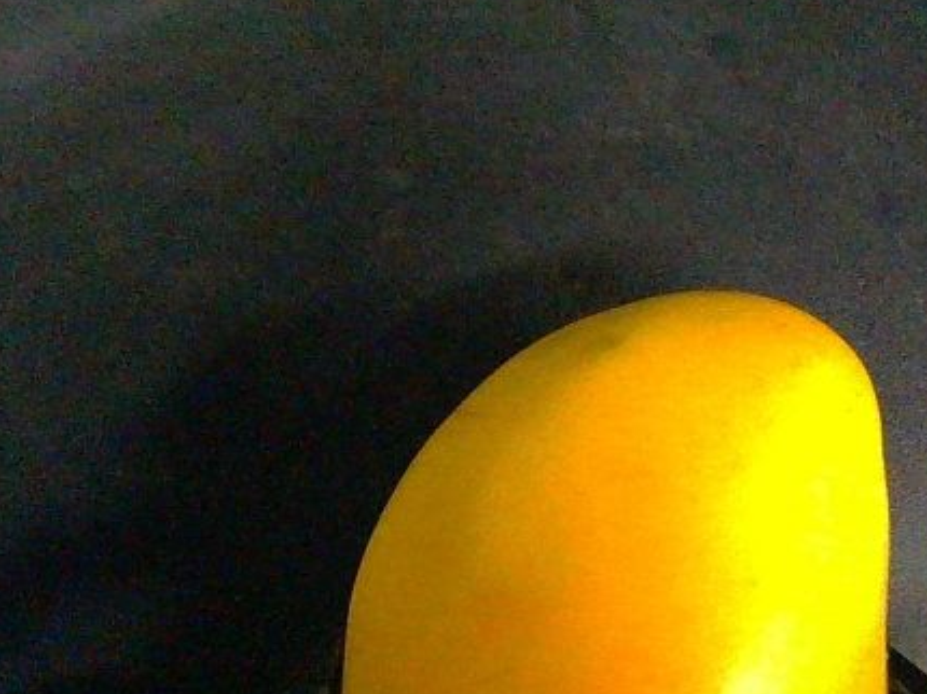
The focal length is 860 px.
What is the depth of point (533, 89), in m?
0.144
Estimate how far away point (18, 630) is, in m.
0.137
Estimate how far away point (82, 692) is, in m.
0.134
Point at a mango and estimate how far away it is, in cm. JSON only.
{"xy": [619, 649], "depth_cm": 6.7}
